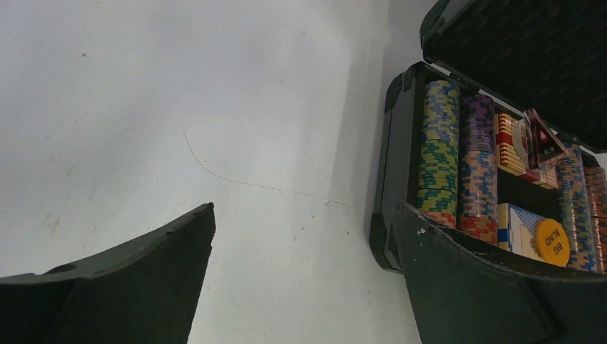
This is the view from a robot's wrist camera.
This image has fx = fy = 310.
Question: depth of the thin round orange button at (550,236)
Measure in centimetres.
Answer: 31.2 centimetres

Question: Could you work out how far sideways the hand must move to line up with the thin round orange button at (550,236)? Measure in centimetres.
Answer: right by 25.2 centimetres

